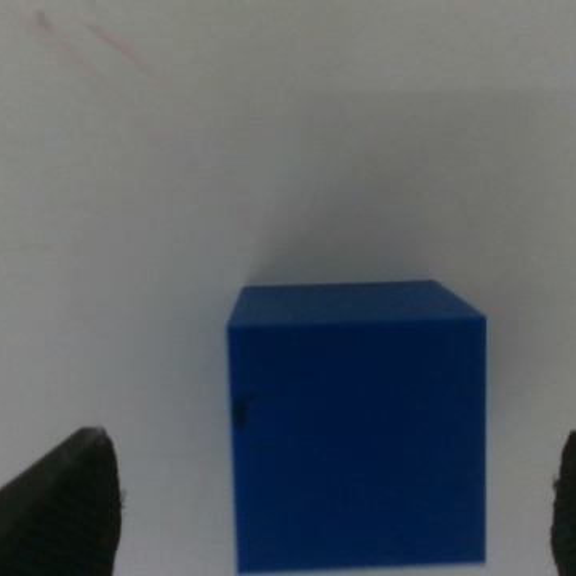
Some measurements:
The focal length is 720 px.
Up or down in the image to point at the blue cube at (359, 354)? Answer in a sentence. Judging by the wrist camera, the tool tip reaches alignment with the blue cube by moving up.
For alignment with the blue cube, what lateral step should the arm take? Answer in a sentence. Centering the tool tip on the blue cube calls for a sideways translation of 4 mm right.
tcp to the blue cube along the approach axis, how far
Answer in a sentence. Counting only the direction the gripper points, the blue cube is ahead of the jaw tips by 26 mm.
